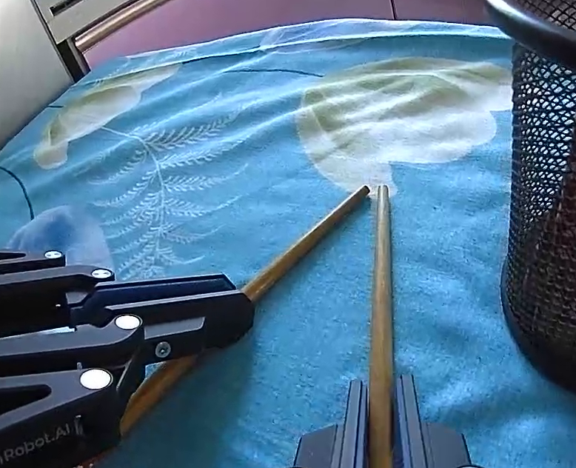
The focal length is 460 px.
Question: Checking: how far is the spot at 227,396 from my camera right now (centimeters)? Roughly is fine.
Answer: 14 cm

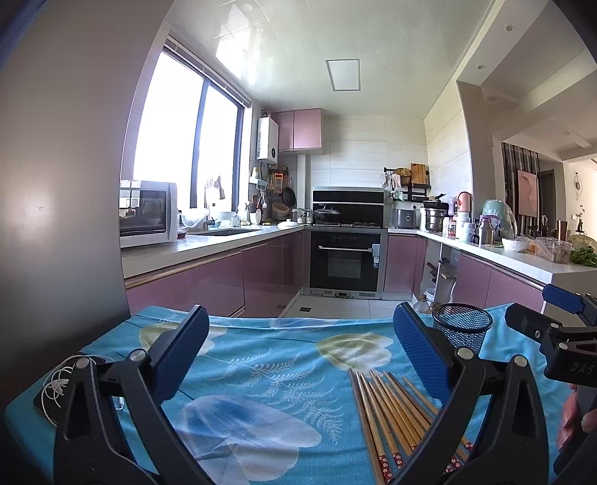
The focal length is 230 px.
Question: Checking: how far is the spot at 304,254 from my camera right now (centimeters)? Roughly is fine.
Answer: 254 cm

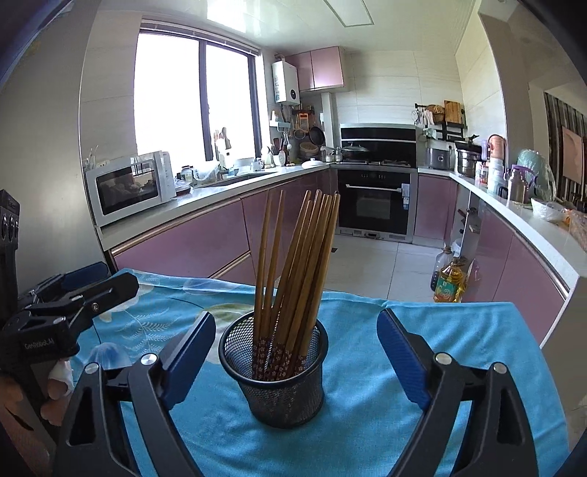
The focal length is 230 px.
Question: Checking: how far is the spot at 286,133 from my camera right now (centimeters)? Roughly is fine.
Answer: 230 cm

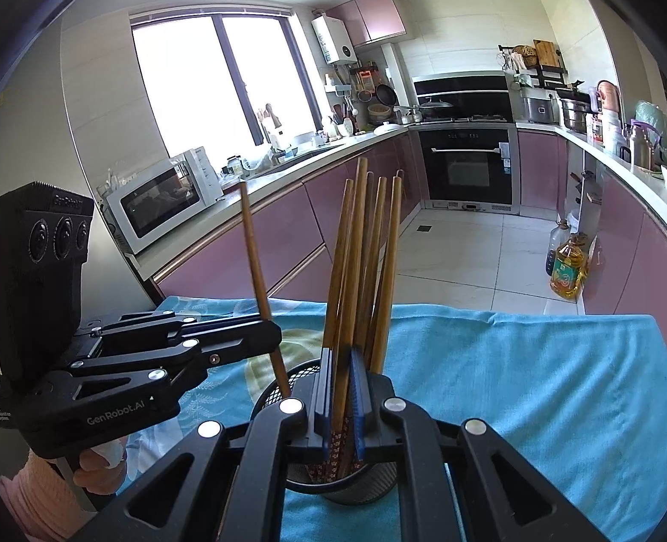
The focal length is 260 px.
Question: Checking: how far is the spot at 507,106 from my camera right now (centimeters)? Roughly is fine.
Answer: 157 cm

